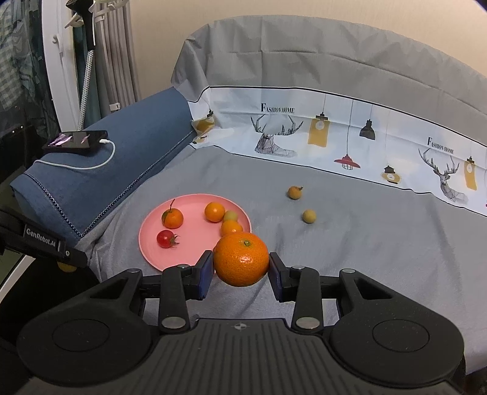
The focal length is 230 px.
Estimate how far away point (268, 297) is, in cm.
30.5
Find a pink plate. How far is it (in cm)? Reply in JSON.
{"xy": [198, 235], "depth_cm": 40.4}
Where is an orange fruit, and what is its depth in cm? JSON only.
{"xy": [240, 255], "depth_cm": 12.4}
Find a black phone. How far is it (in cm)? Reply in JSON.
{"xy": [85, 142], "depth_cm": 36.0}
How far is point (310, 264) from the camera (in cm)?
35.4
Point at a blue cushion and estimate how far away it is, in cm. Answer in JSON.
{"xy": [149, 132], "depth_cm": 51.5}
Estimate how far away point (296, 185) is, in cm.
53.2
